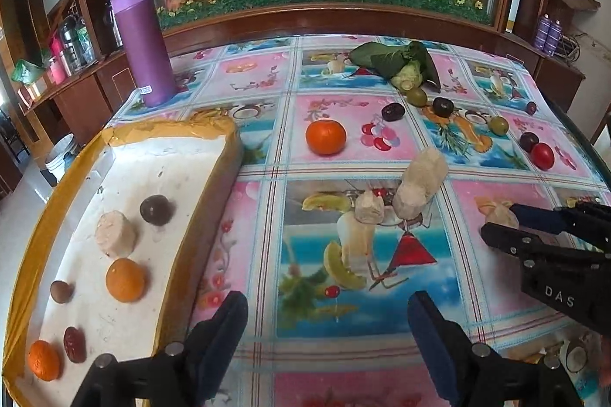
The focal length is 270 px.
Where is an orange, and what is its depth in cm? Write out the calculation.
Pixel: (326, 137)
Endpoints: (305, 137), (346, 137)
Apparent size = 346 − 305 = 41 px
True size ≈ 3.5 cm
Depth = focal length × true size / apparent size = 270 × 3.5 / 41 = 23.0 cm
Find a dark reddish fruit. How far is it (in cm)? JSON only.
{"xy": [542, 154], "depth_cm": 22.5}
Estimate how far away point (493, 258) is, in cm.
17.6
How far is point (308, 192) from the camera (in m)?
0.21
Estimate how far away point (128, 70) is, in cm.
88.6
